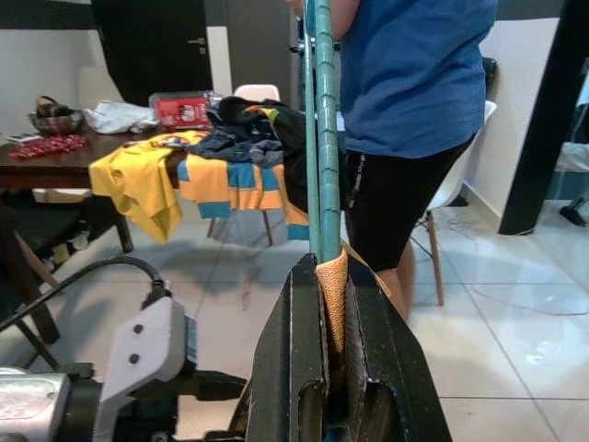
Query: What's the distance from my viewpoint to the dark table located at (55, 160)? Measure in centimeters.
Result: 99.5
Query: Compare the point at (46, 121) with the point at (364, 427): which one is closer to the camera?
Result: point at (364, 427)
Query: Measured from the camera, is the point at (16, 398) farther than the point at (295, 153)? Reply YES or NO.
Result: NO
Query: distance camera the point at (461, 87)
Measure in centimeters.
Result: 69.7
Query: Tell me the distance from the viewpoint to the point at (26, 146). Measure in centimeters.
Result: 102.7
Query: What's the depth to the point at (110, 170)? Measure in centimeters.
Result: 95.4
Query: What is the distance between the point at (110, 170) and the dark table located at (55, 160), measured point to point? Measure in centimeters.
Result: 17.6
